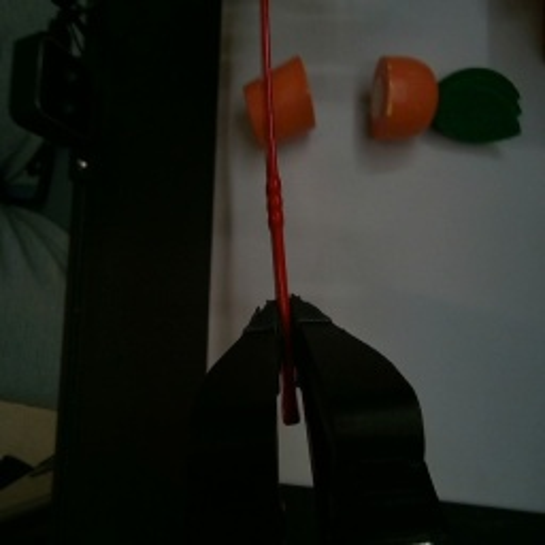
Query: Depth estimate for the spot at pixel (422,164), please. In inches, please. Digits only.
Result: 8.9
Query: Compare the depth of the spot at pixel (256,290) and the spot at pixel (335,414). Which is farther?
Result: spot at pixel (256,290)
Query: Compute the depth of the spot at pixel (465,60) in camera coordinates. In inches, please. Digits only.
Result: 9.0
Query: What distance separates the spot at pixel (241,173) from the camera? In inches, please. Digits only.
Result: 9.3
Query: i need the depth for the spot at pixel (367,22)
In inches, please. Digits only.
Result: 9.4
